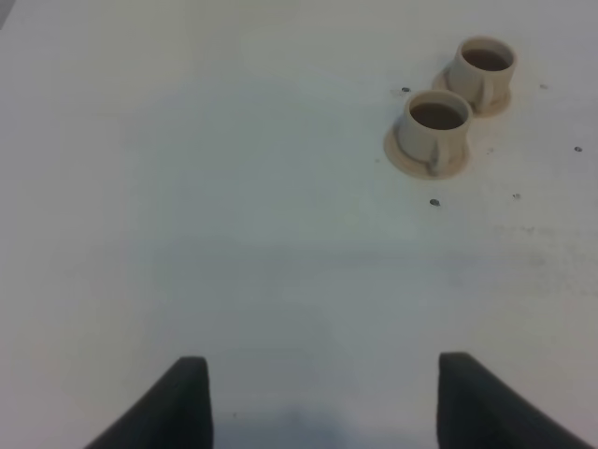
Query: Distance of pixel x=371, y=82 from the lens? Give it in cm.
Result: I'd estimate 39 cm.
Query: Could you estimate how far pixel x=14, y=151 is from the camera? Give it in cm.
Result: 34 cm, roughly.
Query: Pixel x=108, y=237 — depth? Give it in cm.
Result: Approximately 31 cm.
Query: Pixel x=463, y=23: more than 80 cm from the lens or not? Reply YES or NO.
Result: NO
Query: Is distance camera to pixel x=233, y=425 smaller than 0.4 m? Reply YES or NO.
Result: YES
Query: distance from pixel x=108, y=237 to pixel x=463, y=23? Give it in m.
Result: Approximately 0.31 m.
